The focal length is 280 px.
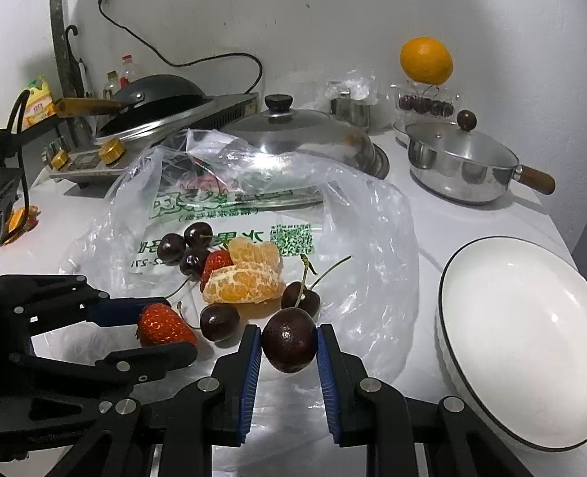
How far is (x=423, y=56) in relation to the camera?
0.344m

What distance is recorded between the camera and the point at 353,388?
7.5 centimetres

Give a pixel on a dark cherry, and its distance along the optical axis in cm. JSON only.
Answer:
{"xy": [290, 345], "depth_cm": 10.8}

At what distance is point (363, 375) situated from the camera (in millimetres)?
84

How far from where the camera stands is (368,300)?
0.164 meters

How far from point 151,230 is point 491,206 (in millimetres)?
434

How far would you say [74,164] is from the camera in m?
0.383

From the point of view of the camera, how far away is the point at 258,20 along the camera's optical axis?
1.728 ft

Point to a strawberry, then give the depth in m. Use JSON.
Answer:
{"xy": [166, 325], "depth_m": 0.148}

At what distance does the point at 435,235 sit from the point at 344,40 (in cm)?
50.7

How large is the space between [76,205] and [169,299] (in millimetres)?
381

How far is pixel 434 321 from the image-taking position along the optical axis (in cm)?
17.8

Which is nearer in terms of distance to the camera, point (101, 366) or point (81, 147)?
point (101, 366)

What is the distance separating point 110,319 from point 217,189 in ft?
0.646

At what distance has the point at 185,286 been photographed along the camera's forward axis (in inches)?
8.57

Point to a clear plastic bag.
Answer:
(364,235)

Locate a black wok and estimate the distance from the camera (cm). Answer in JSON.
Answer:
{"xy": [157, 100], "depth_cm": 48.7}

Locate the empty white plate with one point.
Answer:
(526,339)

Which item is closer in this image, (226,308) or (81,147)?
(226,308)

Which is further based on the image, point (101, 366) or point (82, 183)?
point (82, 183)

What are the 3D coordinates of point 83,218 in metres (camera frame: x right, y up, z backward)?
(-0.338, 0.039, -0.354)

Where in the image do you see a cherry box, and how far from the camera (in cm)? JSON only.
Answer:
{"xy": [424, 104], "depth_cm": 40.7}

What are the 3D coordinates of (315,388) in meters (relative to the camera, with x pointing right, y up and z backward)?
(0.013, -0.088, -0.145)
